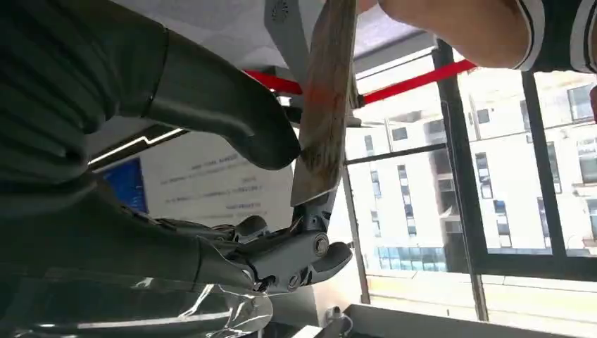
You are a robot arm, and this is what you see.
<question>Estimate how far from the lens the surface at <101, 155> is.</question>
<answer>It's roughly 5.69 m from the lens.</answer>
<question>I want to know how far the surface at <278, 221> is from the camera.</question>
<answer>Depth: 3.27 m.</answer>
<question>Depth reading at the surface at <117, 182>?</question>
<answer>About 5.28 m.</answer>
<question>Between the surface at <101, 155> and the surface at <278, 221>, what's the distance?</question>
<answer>Looks like 4.35 m.</answer>
